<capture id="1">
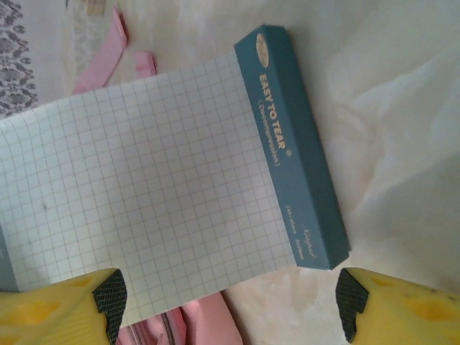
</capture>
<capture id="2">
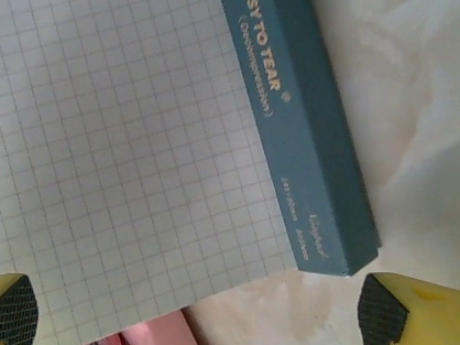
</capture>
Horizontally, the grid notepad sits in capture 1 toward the left.
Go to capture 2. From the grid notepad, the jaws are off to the right as seen in the photo.
